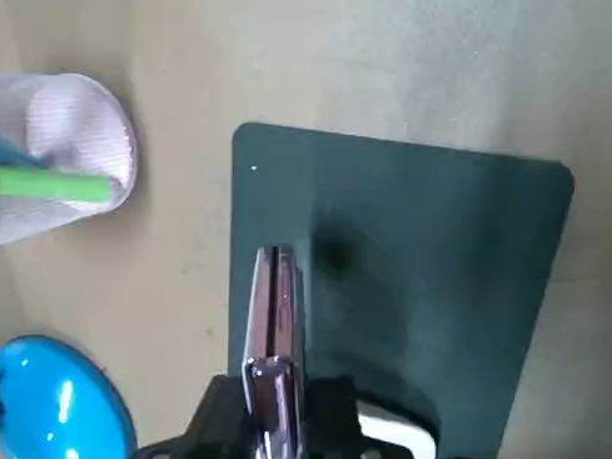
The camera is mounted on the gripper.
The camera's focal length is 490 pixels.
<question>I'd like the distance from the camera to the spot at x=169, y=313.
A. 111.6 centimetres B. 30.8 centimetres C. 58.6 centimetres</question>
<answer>B.</answer>
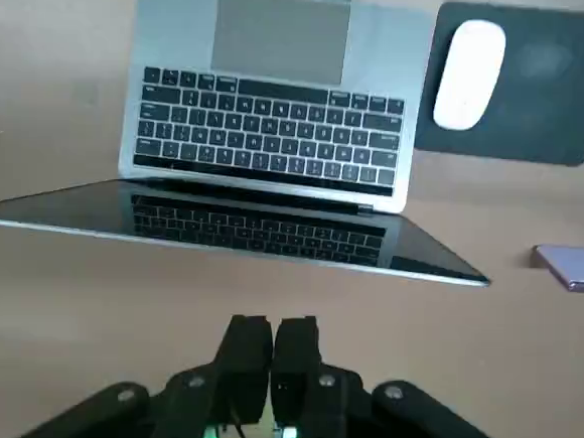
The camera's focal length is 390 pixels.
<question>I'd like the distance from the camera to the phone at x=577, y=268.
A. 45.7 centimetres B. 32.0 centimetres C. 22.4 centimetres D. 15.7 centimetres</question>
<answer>A.</answer>
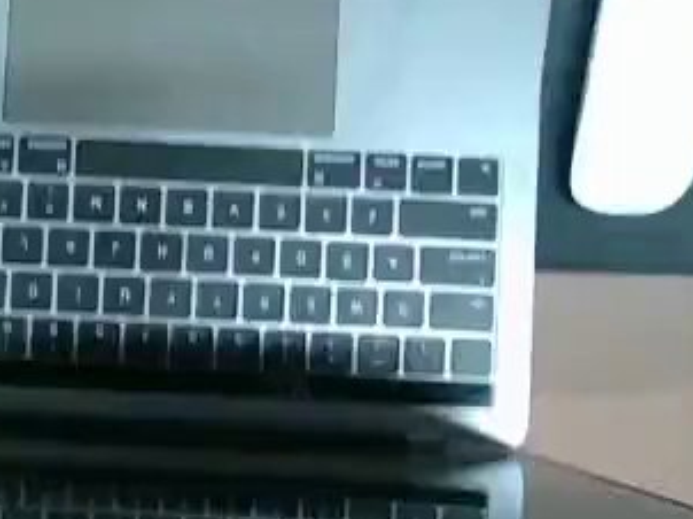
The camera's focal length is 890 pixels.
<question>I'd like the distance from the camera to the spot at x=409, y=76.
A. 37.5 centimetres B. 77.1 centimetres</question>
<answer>A.</answer>
